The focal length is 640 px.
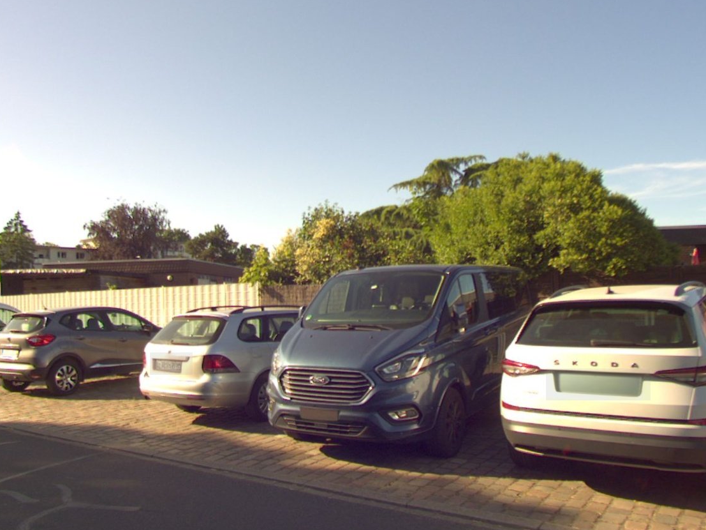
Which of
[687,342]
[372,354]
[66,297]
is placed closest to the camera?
[687,342]

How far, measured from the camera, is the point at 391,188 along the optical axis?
20.7m

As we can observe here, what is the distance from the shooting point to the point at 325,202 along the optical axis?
16408 millimetres

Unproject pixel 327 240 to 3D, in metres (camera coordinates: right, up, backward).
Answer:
(-0.65, 0.58, -15.77)

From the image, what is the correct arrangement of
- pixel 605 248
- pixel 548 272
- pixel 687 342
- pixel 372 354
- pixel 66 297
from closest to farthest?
pixel 687 342
pixel 372 354
pixel 605 248
pixel 548 272
pixel 66 297

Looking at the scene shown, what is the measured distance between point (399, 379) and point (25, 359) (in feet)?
25.2

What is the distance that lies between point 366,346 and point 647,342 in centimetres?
234

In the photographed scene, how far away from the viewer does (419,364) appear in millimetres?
6099

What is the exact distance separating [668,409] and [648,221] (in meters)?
7.37

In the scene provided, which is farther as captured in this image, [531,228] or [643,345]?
[531,228]

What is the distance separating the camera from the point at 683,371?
476cm

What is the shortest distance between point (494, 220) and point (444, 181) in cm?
893

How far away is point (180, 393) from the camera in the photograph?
7.73 m

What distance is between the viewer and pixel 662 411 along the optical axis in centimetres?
471

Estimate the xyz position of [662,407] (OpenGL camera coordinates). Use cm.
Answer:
(218, -98, -471)

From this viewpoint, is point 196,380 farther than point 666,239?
No

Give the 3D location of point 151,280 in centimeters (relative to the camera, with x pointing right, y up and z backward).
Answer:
(-945, -68, -2905)

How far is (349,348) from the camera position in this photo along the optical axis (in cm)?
614

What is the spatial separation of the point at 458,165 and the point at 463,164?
126 millimetres

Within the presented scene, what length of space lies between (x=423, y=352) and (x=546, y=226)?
6.95m

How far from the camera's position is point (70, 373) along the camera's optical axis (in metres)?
10.9

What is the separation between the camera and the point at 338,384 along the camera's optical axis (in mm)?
5934

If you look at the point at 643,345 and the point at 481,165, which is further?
the point at 481,165
